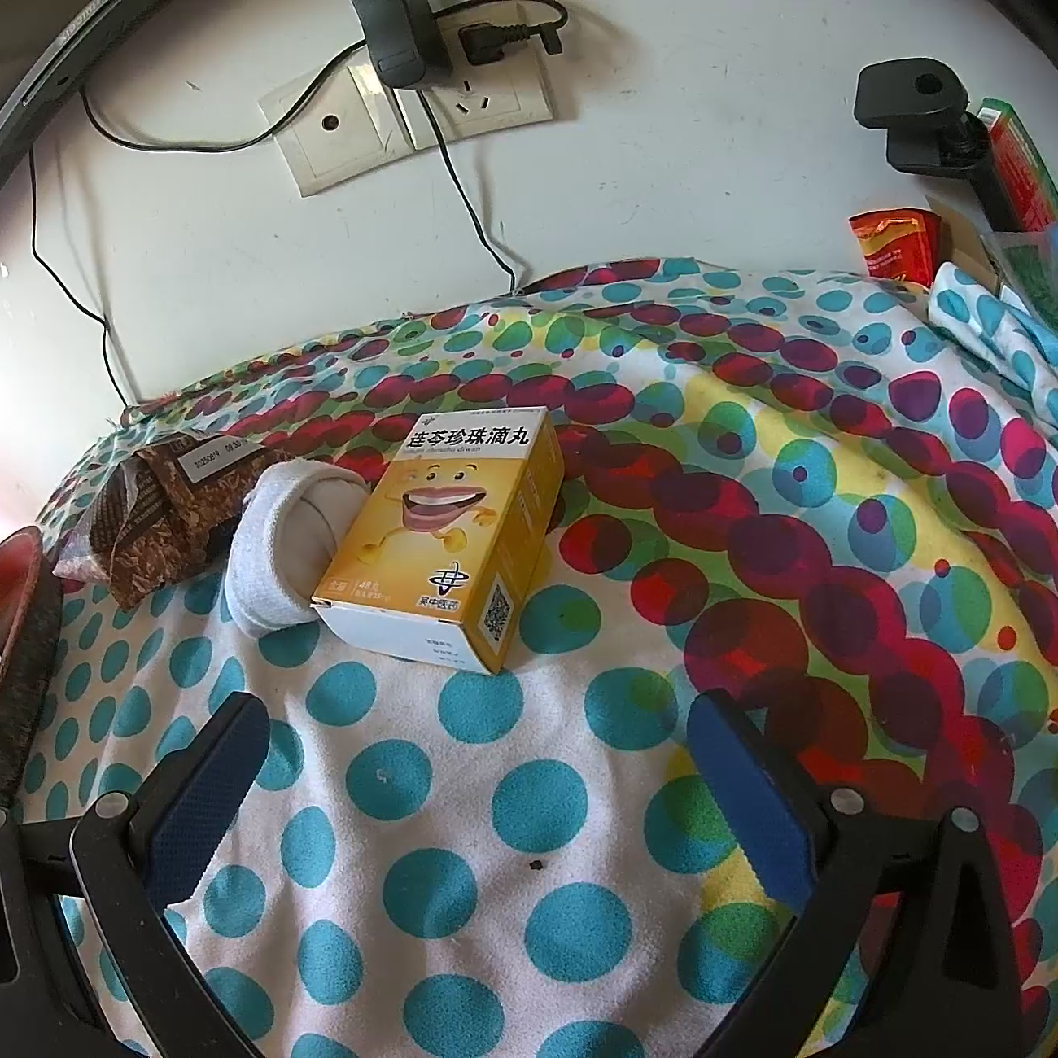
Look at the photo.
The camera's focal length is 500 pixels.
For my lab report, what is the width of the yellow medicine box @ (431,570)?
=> ~2.2 inches.
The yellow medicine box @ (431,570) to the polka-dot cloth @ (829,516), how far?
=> ~4.9 inches.
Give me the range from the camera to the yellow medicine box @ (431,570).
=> ~5.1 inches.
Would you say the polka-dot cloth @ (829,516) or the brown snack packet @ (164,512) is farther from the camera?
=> The brown snack packet.
